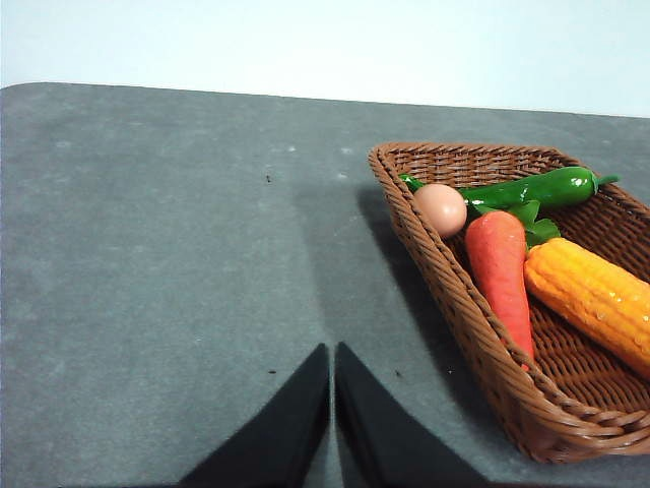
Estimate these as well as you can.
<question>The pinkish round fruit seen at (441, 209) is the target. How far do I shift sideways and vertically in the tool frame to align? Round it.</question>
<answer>right by 3in, down by 1in</answer>
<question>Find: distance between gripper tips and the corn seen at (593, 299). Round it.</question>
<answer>9in</answer>
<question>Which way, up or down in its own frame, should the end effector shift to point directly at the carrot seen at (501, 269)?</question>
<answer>down</answer>
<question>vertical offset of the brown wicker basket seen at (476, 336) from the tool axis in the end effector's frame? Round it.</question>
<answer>down by 2in</answer>
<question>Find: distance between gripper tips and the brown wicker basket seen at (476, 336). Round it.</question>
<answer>5in</answer>
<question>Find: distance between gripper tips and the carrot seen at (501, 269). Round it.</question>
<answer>8in</answer>
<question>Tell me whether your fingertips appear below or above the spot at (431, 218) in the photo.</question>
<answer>below</answer>
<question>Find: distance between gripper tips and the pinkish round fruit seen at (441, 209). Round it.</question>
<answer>10in</answer>
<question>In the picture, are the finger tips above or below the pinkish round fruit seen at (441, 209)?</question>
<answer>below</answer>
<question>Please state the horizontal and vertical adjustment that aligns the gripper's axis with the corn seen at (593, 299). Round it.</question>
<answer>right by 6in, down by 2in</answer>
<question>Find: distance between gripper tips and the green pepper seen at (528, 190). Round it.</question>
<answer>13in</answer>
